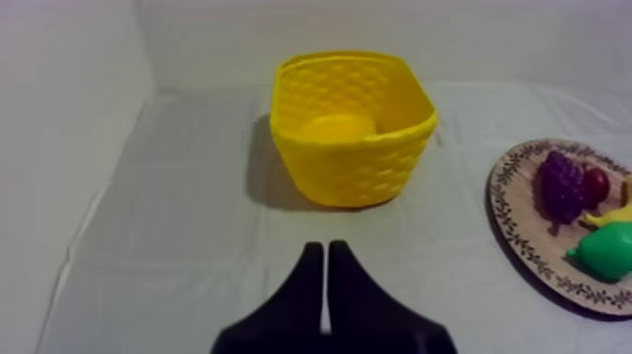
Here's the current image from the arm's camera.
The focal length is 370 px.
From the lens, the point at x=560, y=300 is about 12.6in away.
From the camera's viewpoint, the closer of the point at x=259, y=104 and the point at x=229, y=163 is the point at x=229, y=163.
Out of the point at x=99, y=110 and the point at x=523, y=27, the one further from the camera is the point at x=523, y=27.
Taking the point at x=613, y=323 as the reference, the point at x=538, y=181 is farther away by 6.8in.
